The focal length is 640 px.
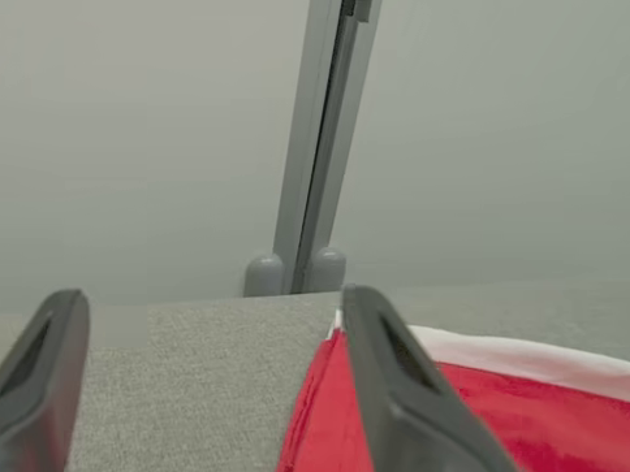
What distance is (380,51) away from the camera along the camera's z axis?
615 mm

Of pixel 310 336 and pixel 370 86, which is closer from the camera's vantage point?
pixel 310 336

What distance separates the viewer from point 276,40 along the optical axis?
563mm

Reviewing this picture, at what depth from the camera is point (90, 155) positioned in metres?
0.542

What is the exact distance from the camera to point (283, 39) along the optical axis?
0.564 meters

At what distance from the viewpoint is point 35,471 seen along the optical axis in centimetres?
7.5

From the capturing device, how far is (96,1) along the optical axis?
49.1 centimetres

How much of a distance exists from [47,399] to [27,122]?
0.492m

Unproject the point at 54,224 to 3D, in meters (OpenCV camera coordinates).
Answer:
(-0.237, -0.011, 0.556)

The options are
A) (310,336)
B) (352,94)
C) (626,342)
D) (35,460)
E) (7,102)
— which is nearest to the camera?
(35,460)

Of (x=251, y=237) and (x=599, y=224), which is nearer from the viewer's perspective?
(x=251, y=237)

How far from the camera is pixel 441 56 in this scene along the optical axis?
0.639 metres

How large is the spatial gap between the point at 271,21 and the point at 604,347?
0.367 meters

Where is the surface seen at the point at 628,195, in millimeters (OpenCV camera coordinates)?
(370, -47, 808)

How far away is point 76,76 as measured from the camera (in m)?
0.509

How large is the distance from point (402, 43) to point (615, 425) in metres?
0.444

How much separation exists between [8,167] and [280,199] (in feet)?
0.844

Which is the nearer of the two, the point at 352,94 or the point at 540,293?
the point at 540,293

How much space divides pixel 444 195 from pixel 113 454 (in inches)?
21.91

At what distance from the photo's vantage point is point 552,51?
678 mm

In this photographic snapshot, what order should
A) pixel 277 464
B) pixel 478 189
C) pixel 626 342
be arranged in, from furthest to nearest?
pixel 478 189 → pixel 626 342 → pixel 277 464

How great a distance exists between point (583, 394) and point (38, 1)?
45.3cm

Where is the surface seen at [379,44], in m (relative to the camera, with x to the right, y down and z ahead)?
(0.059, -0.177, 0.611)
